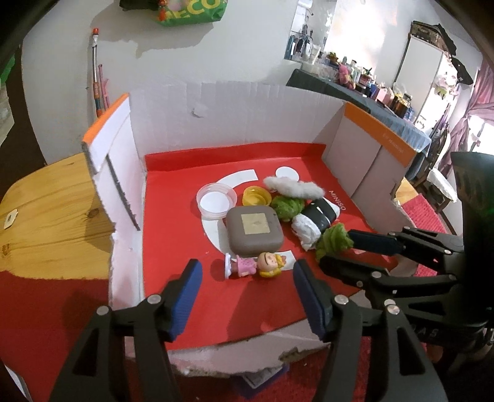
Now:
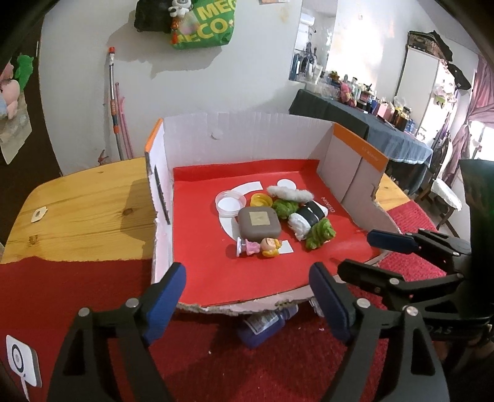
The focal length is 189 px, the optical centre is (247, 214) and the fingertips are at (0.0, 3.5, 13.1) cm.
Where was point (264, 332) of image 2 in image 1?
[263, 384]
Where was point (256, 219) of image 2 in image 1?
[250, 224]
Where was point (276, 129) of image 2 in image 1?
[276, 105]
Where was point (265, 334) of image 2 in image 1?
[265, 385]
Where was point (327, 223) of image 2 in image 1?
[343, 231]
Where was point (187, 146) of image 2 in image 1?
[162, 126]
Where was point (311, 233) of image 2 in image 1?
[322, 242]
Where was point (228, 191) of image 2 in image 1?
[214, 183]
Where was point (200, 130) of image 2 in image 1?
[177, 105]
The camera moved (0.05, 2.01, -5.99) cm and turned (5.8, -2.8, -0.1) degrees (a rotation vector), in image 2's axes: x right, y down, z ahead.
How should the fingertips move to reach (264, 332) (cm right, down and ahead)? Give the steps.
Match in image 1: (263, 384)
Lens distortion: too large to triangulate
Estimated depth ≈ 13.2 cm
Right of the camera ≈ 1.4 cm
Down from the camera ≈ 9.6 cm
Offset = (right, down, depth) - fingertips = (1.4, 9.6, 13.2) - (0.0, 3.5, 13.1) = (1.4, 6.1, 0.1) cm
Would closing now pinch that exact spot? no
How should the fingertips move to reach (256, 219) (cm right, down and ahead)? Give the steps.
Match in image 1: (250, 224)
Lens distortion: small
Corrected for the turn = (250, 224) rotated by (-5.8, 2.8, 0.1) degrees = (259, 243)
Shift in y = 243 - 219 = 24 px
Pixels from centre = 243 - 214 = 29 px
Depth = (focal length · move down - pixels from centre · move ahead) / shift = (189 · 2.01 - 29 · (-5.99)) / 24 = (379.89 - (-173.71)) / 24 = 553.6 / 24 = 23.1 cm
Right of the camera = (x - centre x) · depth / focal length = (256 - 247) · 23.1 / 189 = 1.1 cm
Down from the camera = (y - centre y) · depth / focal length = (219 - 214) · 23.1 / 189 = 0.6 cm
Offset = (right, down, depth) - fingertips = (1.1, 0.6, 23.1) - (0.0, 3.5, 13.1) = (1.1, -2.9, 10.0) cm
Would closing now pinch that exact spot? no
